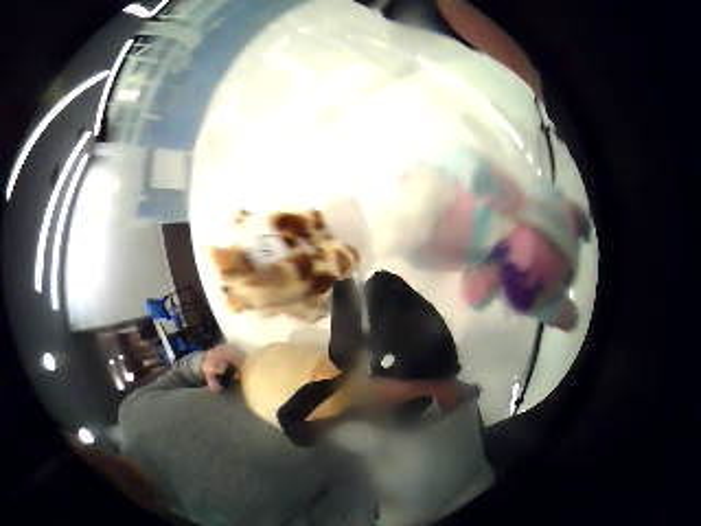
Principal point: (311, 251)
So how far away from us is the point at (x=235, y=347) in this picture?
around 12.3 in
